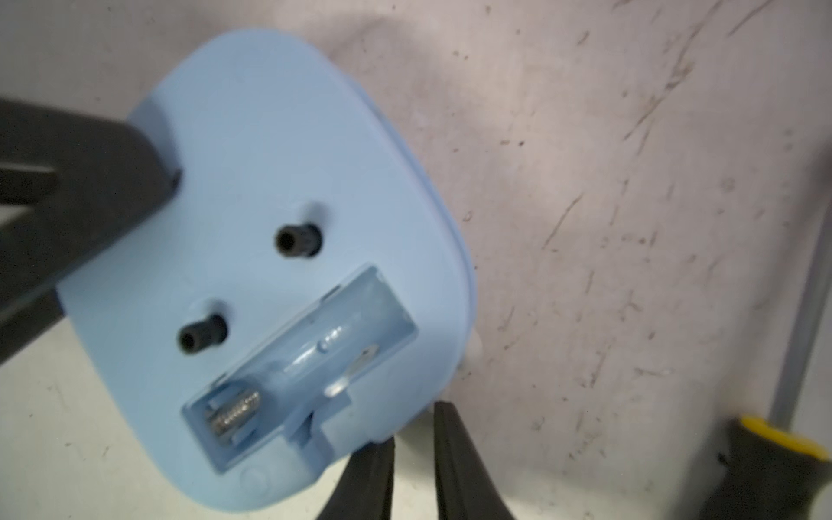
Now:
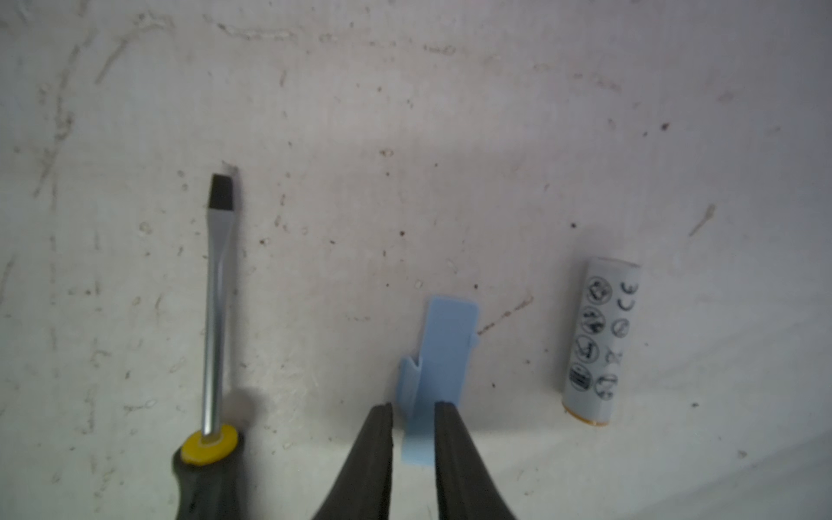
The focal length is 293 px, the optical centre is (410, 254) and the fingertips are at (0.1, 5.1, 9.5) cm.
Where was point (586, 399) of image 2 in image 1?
out of view
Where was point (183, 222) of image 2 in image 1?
[774, 184]
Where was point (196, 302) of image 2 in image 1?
[757, 272]
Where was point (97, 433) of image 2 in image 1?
[597, 389]
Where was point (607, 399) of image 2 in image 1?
out of view
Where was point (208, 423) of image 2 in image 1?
[767, 410]
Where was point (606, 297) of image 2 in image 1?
out of view
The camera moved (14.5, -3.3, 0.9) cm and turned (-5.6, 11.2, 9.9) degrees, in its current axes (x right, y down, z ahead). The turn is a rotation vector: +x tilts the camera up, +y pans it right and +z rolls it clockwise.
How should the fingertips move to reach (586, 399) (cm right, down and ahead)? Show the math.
Same point in image 1: out of view, so can't triangulate
Depth by eye ≈ 9.2 cm
Right of the camera ≈ 5.5 cm
Down from the camera ≈ 4.3 cm
Offset = (right, down, depth) - fingertips = (5.5, 4.3, 9.2) - (0.1, 5.1, 9.5) = (5.4, -0.8, -0.3) cm
Between the fingers? no
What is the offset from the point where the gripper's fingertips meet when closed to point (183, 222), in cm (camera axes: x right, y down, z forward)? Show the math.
Same point in image 1: (774, 184)
Lens distortion: small
With the camera's turn undone = (774, 184) rotated by (5.6, -11.2, -9.9) degrees = (649, 120)
Shift in x = 649 - 183 = 466 px
Pixels from centre = 649 - 410 = 239 px
Depth = (focal length × move right - pixels from centre × move ahead) / shift = (293 × 14.5 - 239 × 0.9) / 466 = (4248.5 - 215.1) / 466 = 4033.4 / 466 = 8.7 cm
Right of the camera = (x - centre x) × depth / focal length = (183 - 410) × 8.7 / 293 = -6.7 cm
Down from the camera = (y - centre y) × depth / focal length = (222 - 254) × 8.7 / 293 = -1.0 cm
Offset = (right, down, depth) - fingertips = (-6.7, -1.0, 8.7) - (0.1, 5.1, 9.5) = (-6.8, -6.1, -0.8) cm
Between the fingers? no
